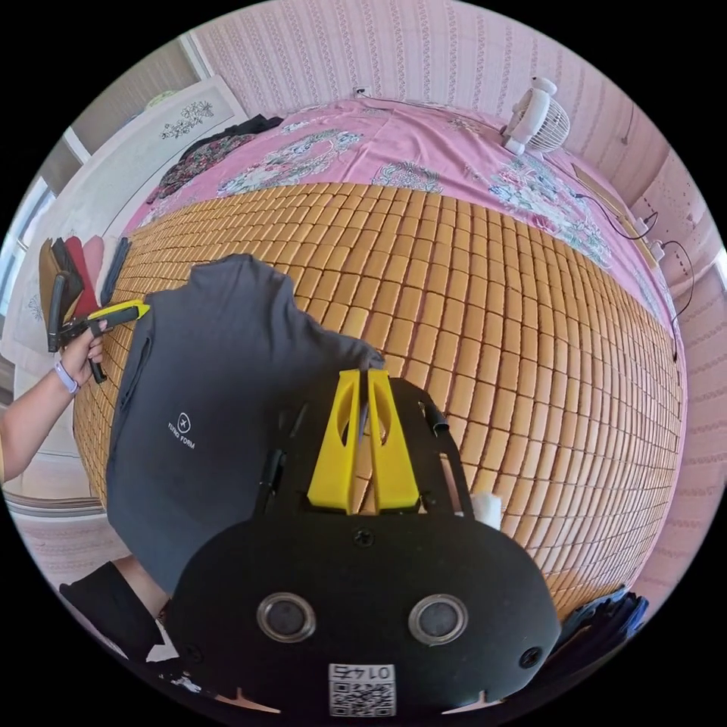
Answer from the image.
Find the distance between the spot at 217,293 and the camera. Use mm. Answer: 261 mm or so.
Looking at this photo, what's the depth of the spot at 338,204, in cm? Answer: It's roughly 28 cm from the lens.
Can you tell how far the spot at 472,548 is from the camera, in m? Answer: I'd estimate 0.04 m.
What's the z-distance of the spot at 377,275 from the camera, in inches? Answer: Somewhere near 10 in.
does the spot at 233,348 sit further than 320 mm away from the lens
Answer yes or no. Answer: No
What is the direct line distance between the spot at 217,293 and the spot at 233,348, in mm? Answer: 105 mm or so.
